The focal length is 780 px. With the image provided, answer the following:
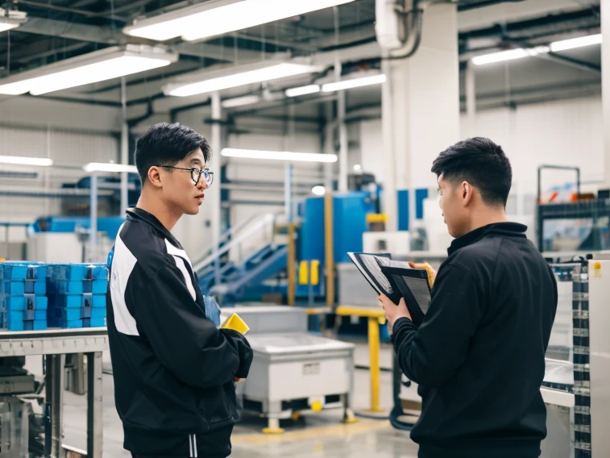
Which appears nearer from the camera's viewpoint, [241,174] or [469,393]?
[469,393]

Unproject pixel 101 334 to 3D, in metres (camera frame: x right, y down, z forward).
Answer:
(-1.10, 0.57, 4.19)

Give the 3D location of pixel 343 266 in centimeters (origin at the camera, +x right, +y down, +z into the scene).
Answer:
(43, 42, 873)

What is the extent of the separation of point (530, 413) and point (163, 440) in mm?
990

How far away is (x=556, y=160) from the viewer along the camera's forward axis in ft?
51.7

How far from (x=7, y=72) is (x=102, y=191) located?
232 cm

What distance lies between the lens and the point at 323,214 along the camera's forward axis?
1189 centimetres

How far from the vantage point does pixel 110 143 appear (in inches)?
320

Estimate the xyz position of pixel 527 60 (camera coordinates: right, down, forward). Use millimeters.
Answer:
(4507, -3407, 15842)

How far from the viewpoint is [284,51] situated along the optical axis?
41.9 ft

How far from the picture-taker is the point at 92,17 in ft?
27.1

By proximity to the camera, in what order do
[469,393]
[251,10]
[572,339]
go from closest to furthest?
[469,393], [572,339], [251,10]

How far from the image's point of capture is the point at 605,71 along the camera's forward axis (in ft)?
26.7

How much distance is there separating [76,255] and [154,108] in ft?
6.60

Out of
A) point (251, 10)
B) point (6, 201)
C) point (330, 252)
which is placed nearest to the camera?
point (251, 10)

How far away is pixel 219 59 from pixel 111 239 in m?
2.96

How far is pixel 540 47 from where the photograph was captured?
43.8ft

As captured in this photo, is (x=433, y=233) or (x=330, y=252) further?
(x=330, y=252)

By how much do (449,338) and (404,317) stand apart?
262 mm

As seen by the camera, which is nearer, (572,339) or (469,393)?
(469,393)

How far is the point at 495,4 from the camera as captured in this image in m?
12.0

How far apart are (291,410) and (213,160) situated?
822 cm

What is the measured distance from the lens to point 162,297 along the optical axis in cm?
200
